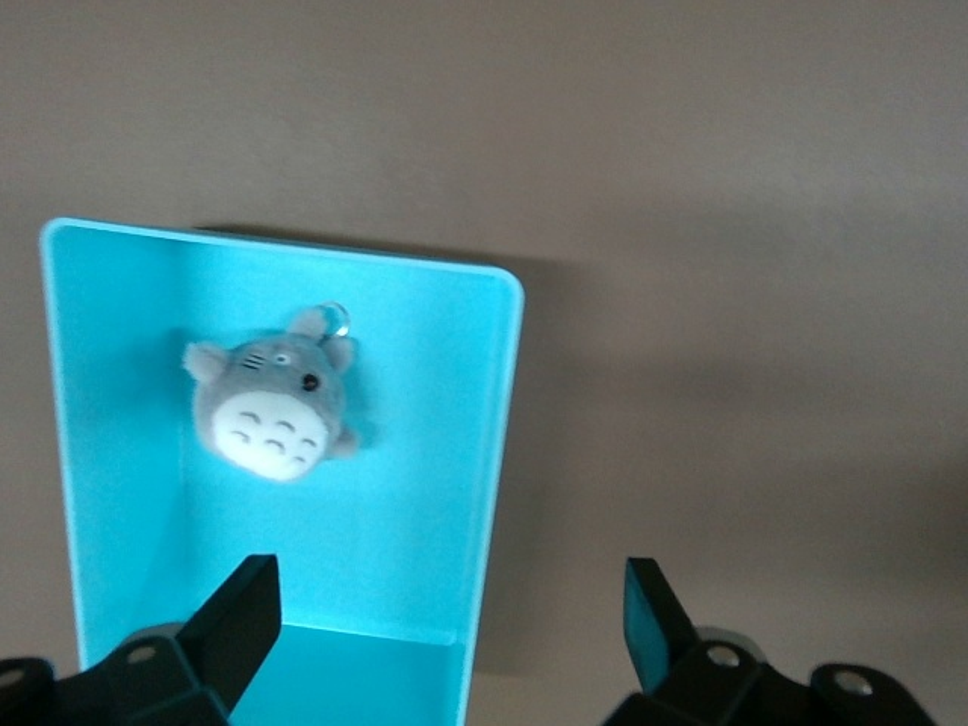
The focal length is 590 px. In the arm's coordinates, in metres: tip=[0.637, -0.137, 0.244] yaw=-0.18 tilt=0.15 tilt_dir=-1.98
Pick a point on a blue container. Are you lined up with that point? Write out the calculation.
Blue container: at (381, 537)
Where the gripper would land: (485, 376)
Gap right in the image ≈ -0.081 m
Gap up in the image ≈ -0.125 m
Image right, in the arm's axes = (cos(yaw), sin(yaw)) = (cos(-0.18), sin(-0.18)) = (0.984, -0.179)
Image up, in the arm's axes = (-sin(yaw), cos(yaw)) = (0.179, 0.984)
Move = gap right · image right + gap up · image up = -0.081 · (0.984, -0.179) + (-0.125) · (0.179, 0.984) = (-0.102, -0.109) m
New position = tip + move = (0.637, -0.137) + (-0.102, -0.109) = (0.535, -0.246) m
Distance to move = √((-0.102)² + (-0.109)²) = 0.149 m
Lined up (within 0.02 m)? 0.149 ≥ 0.02, so no
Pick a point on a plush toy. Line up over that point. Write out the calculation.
Plush toy: at (269, 400)
Where the gripper would land: (485, 376)
Gap right in the image ≈ -0.124 m
Gap up in the image ≈ 0.004 m
Image right, in the arm's axes = (cos(yaw), sin(yaw)) = (cos(-0.18), sin(-0.18)) = (0.984, -0.179)
Image up, in the arm's axes = (-sin(yaw), cos(yaw)) = (0.179, 0.984)
Move = gap right · image right + gap up · image up = -0.124 · (0.984, -0.179) + 0.004 · (0.179, 0.984) = (-0.121, 0.026) m
New position = tip + move = (0.637, -0.137) + (-0.121, 0.026) = (0.516, -0.111) m
Distance to move = √((-0.121)² + 0.026²) = 0.124 m
Lined up to begin with (within 0.02 m)? 0.124 ≥ 0.02, so no
